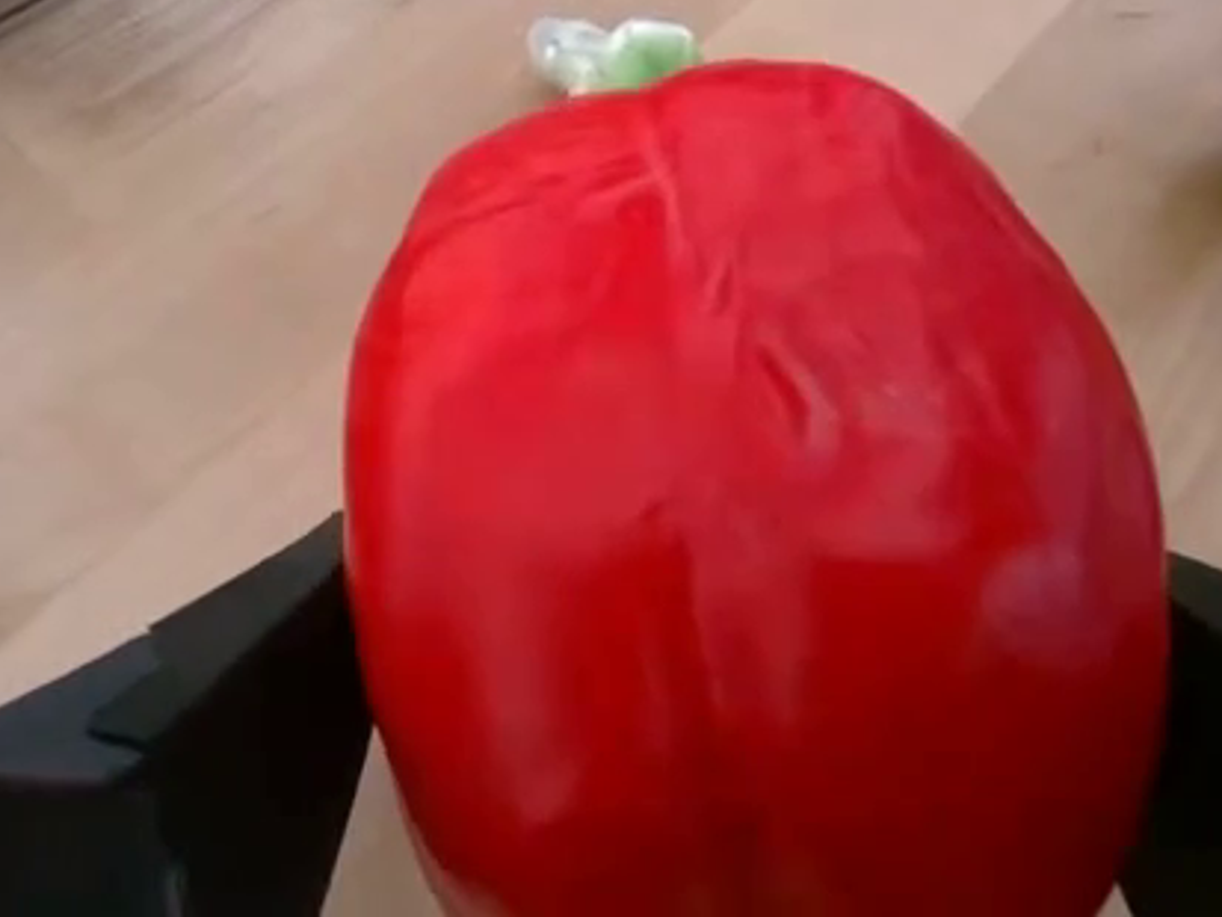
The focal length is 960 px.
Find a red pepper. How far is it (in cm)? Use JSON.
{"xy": [755, 492], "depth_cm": 6.6}
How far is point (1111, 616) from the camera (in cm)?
6.9
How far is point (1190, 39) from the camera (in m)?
0.186
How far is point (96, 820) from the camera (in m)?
0.055
